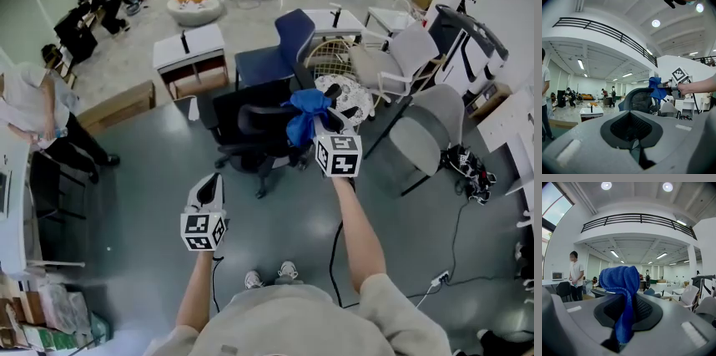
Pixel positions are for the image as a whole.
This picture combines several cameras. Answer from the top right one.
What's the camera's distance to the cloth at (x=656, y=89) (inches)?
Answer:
13.0 inches.
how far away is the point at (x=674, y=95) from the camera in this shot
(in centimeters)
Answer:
22.1 centimeters.
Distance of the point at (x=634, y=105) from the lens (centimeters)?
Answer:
31.0 centimeters.
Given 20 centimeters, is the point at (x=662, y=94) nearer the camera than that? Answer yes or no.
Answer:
No.
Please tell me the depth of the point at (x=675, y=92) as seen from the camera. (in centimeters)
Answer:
21.5 centimeters.
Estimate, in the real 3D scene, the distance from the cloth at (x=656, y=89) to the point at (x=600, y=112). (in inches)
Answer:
55.1 inches.
